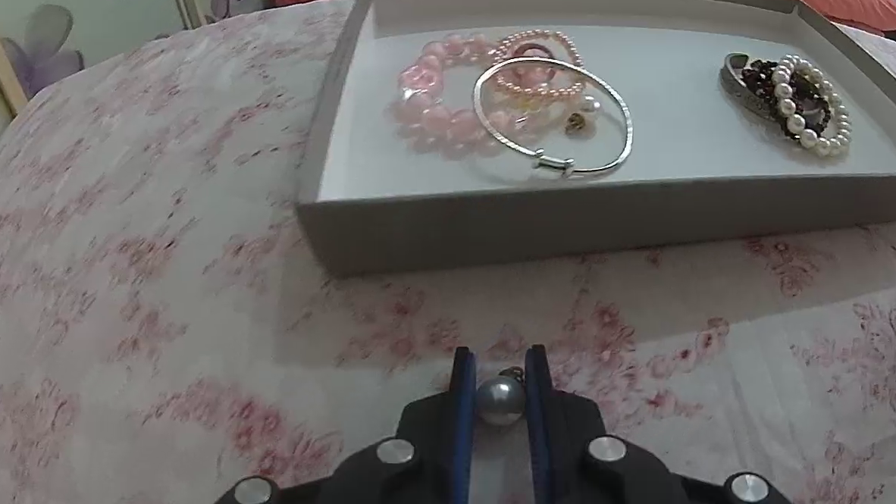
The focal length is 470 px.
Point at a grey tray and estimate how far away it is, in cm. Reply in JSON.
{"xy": [623, 217], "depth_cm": 13.9}
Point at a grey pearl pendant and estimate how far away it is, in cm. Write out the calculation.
Pixel: (498, 400)
Edge pixels: (500, 370), (500, 427)
Size in pixels = 427 - 370 = 57 px
Physical size: about 1.5 cm
Depth = focal length * physical size / size in pixels = 470 * 1.5 / 57 = 12.4 cm
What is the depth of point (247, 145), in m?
0.195
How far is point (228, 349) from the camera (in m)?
0.130
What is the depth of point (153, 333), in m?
0.132
